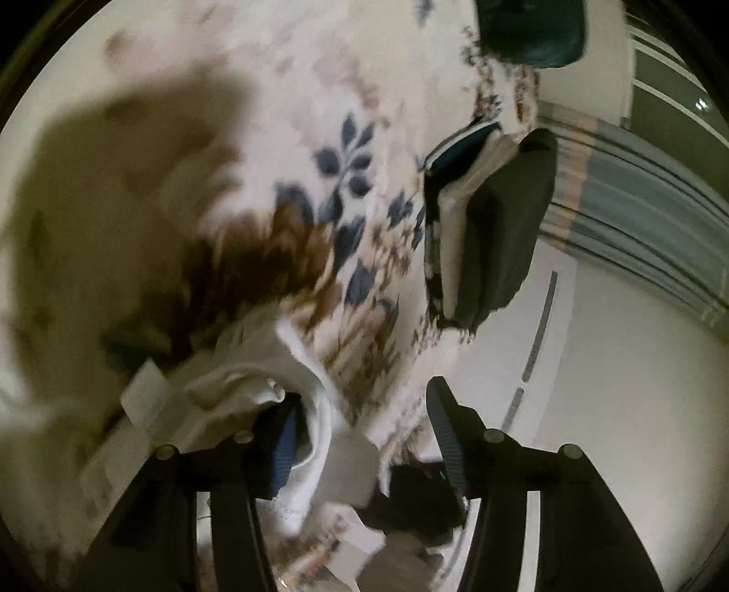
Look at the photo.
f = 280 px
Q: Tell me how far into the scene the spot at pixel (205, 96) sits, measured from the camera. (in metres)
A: 0.09
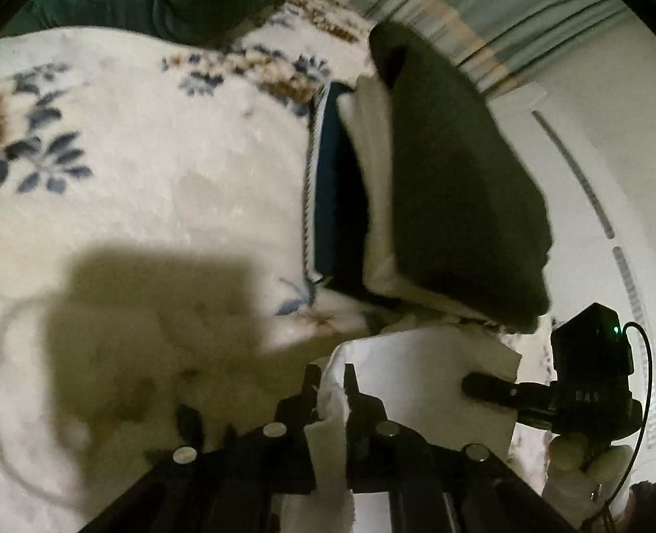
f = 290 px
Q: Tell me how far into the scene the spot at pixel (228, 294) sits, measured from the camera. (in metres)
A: 0.23
